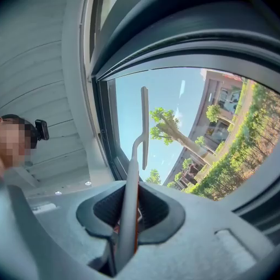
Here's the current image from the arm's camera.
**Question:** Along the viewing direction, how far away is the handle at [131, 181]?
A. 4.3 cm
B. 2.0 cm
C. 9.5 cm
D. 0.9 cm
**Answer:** C

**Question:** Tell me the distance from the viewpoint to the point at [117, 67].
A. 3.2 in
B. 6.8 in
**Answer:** B

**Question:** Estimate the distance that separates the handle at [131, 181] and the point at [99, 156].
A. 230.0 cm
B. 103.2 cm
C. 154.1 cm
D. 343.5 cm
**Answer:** B

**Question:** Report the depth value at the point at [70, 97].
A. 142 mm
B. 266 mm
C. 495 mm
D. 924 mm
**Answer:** D

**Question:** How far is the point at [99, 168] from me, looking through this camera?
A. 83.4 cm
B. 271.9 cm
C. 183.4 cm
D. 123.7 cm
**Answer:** A

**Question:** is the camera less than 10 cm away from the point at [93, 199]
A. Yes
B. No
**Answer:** A

